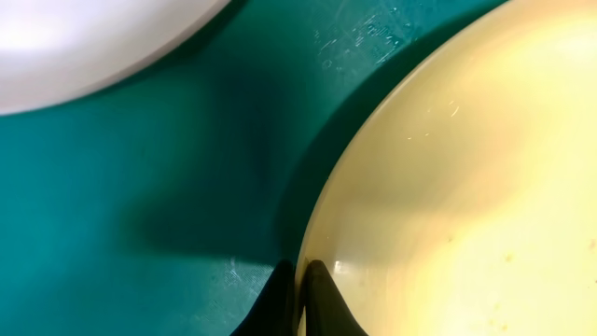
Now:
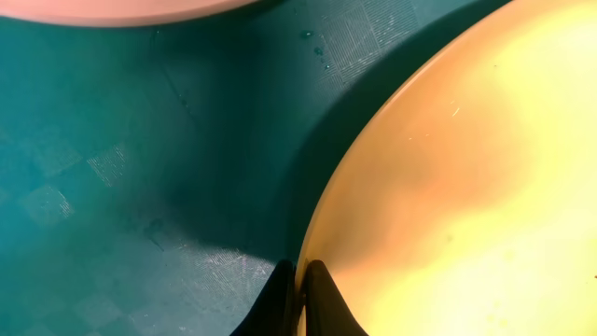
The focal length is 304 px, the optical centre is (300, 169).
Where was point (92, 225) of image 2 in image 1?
[91, 277]
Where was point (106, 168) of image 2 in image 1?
[91, 223]
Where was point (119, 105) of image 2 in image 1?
[89, 165]
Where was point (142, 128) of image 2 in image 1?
[114, 181]
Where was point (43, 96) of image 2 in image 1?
[23, 172]
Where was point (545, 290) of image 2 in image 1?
[549, 259]
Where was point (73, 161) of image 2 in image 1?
[61, 223]
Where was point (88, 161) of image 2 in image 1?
[74, 221]
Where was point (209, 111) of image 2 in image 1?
[169, 154]
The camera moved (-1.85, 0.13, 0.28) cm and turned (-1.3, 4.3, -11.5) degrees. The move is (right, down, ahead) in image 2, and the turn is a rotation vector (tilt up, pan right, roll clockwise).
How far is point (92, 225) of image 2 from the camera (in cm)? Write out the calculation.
Same point in image 1: (91, 277)
Lens distortion: small
With the camera's turn undone = (91, 277) rotated by (1.3, -4.3, 11.5) degrees = (39, 227)
Disparity in x = 39 - 92 = -53 px
Pixels from centre = 39 - 300 = -261 px
Depth = (focal length · move right - pixels from centre · move ahead) / disparity = (304 · (-1.85) - (-261) · 0.28) / (-53) = (-562.4 - (-73.08)) / (-53) = -489.32 / (-53) = 9.2 cm
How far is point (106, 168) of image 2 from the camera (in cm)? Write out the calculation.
Same point in image 1: (91, 223)
Lens distortion: small
With the camera's turn undone = (91, 223) rotated by (1.3, -4.3, 11.5) degrees = (50, 171)
Disparity in x = 50 - 106 = -56 px
Pixels from centre = 50 - 300 = -250 px
Depth = (focal length · move right - pixels from centre · move ahead) / disparity = (304 · (-1.85) - (-250) · 0.28) / (-56) = (-562.4 - (-70)) / (-56) = -492.4 / (-56) = 8.8 cm
